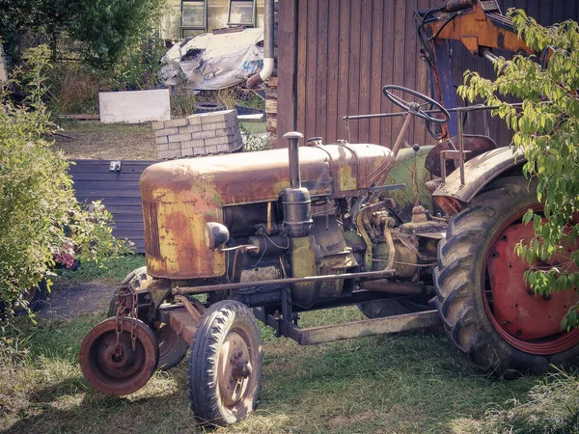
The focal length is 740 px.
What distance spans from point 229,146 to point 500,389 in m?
5.74

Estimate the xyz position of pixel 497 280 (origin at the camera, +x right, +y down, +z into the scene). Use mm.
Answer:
(1240, 377, 4410)

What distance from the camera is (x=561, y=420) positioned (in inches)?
133

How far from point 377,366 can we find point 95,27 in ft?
37.3

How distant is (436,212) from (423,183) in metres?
0.26

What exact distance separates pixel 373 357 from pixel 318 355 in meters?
0.39

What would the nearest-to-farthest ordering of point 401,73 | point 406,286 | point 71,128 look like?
1. point 406,286
2. point 401,73
3. point 71,128

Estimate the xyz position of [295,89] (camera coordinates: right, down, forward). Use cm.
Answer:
(7, -142, 819)

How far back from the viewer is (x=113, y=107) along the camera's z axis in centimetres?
1418

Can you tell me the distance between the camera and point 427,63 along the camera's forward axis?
621 cm

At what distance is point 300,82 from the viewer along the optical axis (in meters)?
8.15

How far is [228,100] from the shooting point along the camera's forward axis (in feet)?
50.5

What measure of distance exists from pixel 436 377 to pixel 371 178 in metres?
1.28

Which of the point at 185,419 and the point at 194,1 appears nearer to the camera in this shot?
the point at 185,419

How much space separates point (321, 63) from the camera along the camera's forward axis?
316 inches

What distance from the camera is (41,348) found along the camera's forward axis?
509cm

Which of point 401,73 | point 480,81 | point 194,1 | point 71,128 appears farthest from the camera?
point 194,1

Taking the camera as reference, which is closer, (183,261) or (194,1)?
(183,261)

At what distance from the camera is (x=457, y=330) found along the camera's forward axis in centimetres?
425

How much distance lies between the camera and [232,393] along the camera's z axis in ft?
12.8

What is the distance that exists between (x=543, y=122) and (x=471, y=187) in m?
1.03

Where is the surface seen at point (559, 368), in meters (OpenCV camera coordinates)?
(1.59, 0.90, 4.36)

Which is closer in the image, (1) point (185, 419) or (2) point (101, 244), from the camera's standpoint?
(1) point (185, 419)
